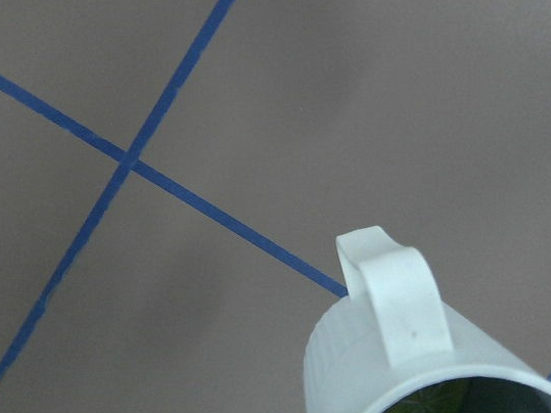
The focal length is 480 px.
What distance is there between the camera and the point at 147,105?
0.36 metres

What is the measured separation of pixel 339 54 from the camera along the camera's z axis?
1.164ft

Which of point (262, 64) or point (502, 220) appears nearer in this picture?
point (262, 64)

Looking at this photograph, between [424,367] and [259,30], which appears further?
[259,30]

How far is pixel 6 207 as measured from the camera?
375 millimetres

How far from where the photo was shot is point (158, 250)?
38.2cm

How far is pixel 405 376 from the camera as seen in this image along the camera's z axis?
127mm

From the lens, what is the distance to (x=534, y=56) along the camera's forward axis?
1.168 feet

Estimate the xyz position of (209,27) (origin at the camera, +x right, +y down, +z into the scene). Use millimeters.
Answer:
(-49, -133, 351)

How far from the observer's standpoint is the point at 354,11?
13.74 inches

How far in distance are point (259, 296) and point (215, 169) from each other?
4.34 inches

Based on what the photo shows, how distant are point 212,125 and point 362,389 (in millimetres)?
268

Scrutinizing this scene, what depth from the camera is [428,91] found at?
36.0 cm

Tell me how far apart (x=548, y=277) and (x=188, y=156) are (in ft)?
1.02

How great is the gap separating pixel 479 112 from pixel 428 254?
0.386 ft

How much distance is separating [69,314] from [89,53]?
0.679 ft

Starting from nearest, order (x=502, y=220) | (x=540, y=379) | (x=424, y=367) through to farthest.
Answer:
(x=424, y=367) → (x=540, y=379) → (x=502, y=220)

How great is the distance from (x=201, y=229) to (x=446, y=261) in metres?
0.20

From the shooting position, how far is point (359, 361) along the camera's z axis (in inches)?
5.64

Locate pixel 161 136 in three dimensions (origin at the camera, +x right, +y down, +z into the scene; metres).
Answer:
(-0.088, -0.054, 0.365)

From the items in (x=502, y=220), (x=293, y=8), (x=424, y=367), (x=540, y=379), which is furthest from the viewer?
(x=502, y=220)

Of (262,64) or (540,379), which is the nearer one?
(540,379)

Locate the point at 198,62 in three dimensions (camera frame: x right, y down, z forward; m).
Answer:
(-0.057, -0.107, 0.355)
